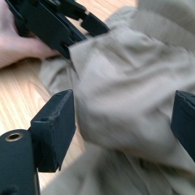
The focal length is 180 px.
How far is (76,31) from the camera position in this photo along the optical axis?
7.22 inches

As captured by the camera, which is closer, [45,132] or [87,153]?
[45,132]

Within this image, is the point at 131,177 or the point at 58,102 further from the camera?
the point at 131,177

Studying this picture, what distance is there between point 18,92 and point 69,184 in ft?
0.404

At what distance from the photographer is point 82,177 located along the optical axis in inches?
6.32

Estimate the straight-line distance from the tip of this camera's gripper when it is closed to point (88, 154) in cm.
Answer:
8.2

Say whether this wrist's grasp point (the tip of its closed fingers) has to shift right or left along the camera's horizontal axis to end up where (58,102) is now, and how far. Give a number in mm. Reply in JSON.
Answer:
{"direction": "left", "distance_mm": 35}

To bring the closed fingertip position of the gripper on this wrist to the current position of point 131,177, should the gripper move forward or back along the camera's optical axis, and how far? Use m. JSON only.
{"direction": "forward", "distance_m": 0.048}

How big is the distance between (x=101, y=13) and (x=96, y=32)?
0.269 ft

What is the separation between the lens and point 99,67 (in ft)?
0.485

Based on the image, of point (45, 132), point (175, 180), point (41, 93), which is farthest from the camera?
point (41, 93)

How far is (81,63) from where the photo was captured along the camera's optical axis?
0.154 metres

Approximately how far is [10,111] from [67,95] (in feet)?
0.438

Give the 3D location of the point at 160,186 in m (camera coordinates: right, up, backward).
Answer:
(0.055, -0.078, -0.151)

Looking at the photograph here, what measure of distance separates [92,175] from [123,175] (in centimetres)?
2.8

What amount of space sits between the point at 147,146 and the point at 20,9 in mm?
167

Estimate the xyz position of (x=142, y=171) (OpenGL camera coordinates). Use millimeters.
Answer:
(42, -69, -160)

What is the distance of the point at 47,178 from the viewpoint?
160 mm

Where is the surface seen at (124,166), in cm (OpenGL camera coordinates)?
(2.6, -6.5, -16.4)

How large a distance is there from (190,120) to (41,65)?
201 millimetres

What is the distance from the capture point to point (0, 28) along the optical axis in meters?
0.203

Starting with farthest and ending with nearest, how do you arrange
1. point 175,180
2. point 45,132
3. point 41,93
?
point 41,93
point 175,180
point 45,132

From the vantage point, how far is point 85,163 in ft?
0.550

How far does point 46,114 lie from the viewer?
7.7cm

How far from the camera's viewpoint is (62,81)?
214mm

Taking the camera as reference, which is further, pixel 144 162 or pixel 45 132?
pixel 144 162

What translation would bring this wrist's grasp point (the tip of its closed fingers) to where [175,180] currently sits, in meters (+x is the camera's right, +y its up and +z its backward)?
(0.052, -0.066, -0.037)
